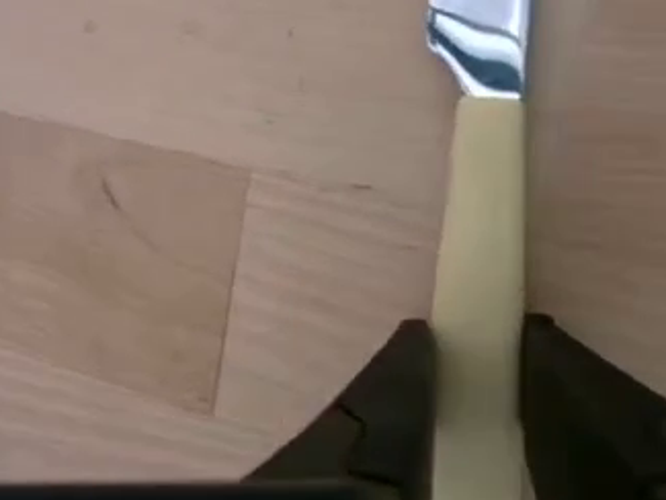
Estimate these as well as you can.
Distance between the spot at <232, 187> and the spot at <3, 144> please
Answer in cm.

3.4 cm

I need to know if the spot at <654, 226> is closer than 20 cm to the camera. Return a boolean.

True

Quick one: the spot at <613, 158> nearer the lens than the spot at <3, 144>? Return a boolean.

True

